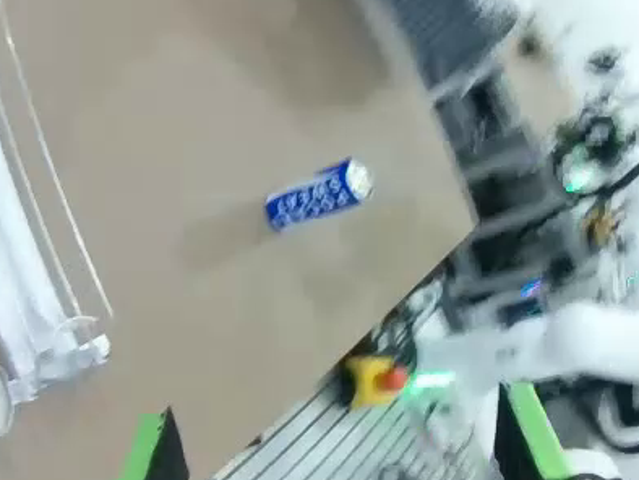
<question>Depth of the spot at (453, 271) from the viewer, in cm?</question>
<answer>Approx. 320.7 centimetres.</answer>
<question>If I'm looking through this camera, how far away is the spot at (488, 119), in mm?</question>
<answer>Approx. 3751 millimetres.</answer>
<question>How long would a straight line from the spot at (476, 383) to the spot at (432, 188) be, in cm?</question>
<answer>Approx. 37.4 centimetres.</answer>
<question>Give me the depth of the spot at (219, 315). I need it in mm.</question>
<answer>Approx. 619 millimetres.</answer>
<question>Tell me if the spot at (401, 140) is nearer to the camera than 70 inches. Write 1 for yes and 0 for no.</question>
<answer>1</answer>
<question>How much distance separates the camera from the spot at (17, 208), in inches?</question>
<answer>Approx. 18.3 inches.</answer>
